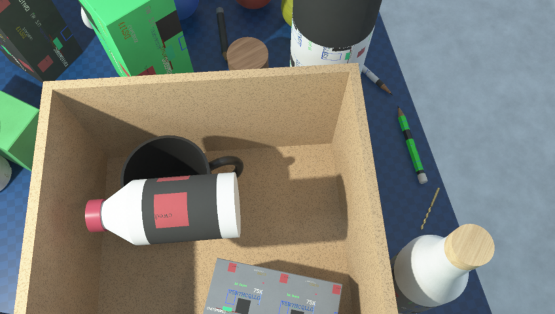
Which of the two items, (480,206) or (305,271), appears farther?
(480,206)

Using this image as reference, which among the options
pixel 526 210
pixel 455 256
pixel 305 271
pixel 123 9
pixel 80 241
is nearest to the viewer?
pixel 455 256

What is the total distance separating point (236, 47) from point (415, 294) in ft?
1.202

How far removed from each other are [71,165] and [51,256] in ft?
0.324

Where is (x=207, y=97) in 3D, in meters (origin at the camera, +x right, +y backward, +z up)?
(-0.070, -0.501, 0.060)

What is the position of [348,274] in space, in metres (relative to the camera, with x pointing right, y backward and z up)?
(0.081, -0.564, -0.133)

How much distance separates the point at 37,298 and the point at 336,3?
35.8 cm

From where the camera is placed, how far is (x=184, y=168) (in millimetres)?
602

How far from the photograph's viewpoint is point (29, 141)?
576 millimetres

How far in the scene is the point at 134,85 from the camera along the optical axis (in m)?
0.470

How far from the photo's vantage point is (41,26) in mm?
595

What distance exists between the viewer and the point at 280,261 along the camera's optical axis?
0.571 m

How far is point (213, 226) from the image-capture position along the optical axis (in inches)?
17.05

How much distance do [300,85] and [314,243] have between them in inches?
7.62

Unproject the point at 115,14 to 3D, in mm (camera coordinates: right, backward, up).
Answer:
(-152, -467, 134)

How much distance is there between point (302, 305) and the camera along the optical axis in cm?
47.9

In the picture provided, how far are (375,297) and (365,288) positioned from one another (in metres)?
0.044

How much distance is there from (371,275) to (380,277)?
3.6cm

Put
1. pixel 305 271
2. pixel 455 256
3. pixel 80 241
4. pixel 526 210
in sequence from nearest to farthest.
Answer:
pixel 455 256 → pixel 80 241 → pixel 305 271 → pixel 526 210

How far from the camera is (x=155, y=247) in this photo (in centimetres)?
57.7

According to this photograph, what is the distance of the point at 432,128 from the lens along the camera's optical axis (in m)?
1.395

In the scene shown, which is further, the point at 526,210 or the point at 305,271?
the point at 526,210
